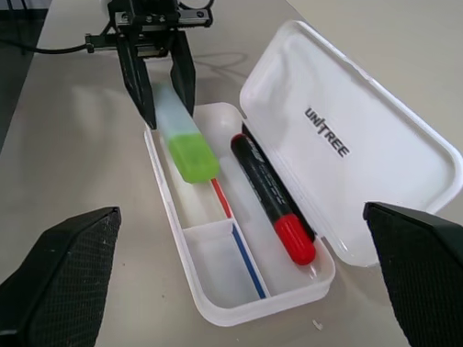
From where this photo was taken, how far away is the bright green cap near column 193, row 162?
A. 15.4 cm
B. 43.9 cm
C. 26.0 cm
C
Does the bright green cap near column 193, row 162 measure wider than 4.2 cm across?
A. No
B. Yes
A
